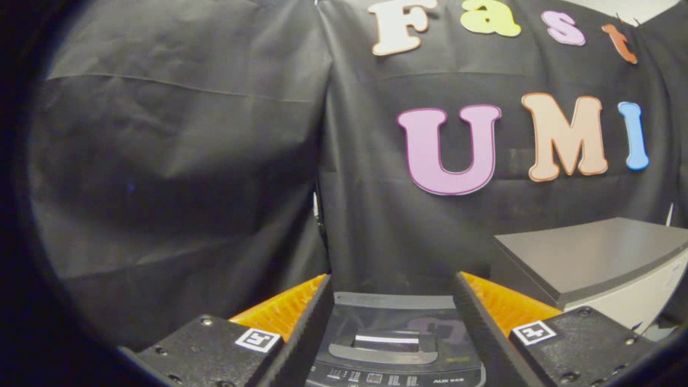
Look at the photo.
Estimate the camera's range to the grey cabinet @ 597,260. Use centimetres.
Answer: Roughly 18.4 centimetres
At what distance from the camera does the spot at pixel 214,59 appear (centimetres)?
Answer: Roughly 39.0 centimetres
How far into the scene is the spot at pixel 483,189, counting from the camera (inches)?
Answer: Roughly 23.6 inches
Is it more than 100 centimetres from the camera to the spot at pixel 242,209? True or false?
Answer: False
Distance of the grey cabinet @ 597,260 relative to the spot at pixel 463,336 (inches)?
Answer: Roughly 12.1 inches
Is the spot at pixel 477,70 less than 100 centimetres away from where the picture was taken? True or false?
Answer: True
